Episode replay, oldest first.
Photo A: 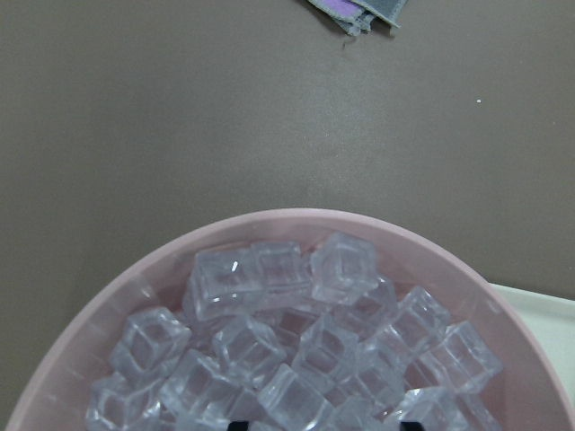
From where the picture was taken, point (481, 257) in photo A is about 28 cm away.
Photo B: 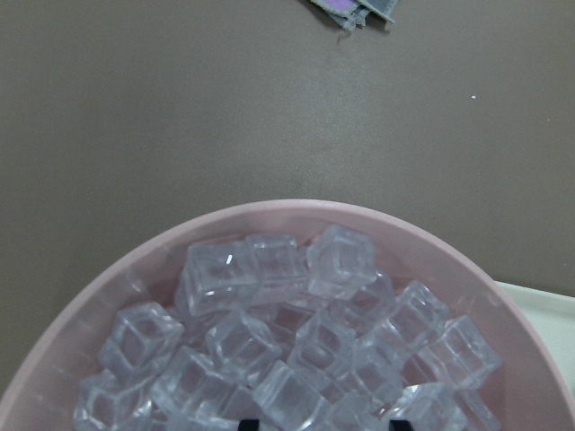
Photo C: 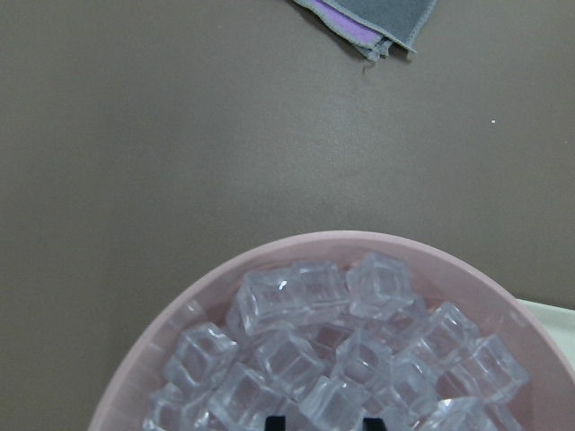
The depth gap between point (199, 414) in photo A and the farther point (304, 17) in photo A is 14 cm.
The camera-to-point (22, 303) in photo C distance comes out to 24 cm.
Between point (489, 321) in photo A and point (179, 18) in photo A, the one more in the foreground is point (489, 321) in photo A.
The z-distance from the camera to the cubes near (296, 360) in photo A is 18 cm.
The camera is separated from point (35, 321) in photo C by 24 cm.
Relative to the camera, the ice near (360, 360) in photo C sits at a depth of 20 cm.
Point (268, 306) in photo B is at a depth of 18 cm.
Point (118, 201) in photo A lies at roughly 25 cm from the camera.
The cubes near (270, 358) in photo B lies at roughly 18 cm from the camera.
